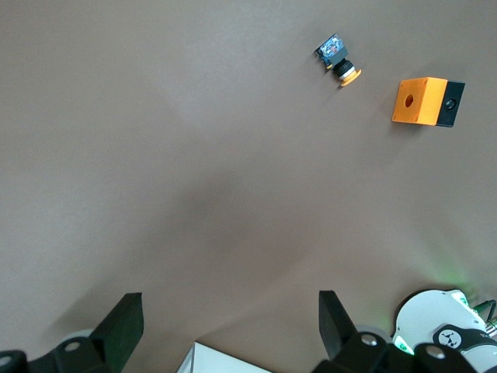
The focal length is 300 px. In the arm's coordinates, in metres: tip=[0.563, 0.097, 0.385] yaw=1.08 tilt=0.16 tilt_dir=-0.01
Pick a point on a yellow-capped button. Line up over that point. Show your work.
Yellow-capped button: pixel (338, 61)
Going straight down, the gripper lands at: (225, 165)
Offset right in the picture ≈ 0.187 m
Offset up in the picture ≈ 0.174 m
Picture right, in the arm's axes = (cos(yaw), sin(yaw)) = (cos(1.08), sin(1.08)) = (0.471, 0.882)
Picture up, in the arm's axes = (-sin(yaw), cos(yaw)) = (-0.882, 0.471)
Move = offset right × picture right + offset up × picture up = 0.187 × (0.471, 0.882) + 0.174 × (-0.882, 0.471) = (-0.065, 0.247) m
Target = tip + move = (0.563, 0.097) + (-0.065, 0.247) = (0.498, 0.344) m
Length of the move = √((-0.065)² + 0.247²) = 0.255 m
Already lined up (within 0.02 m)? 0.255 ≥ 0.02, so no
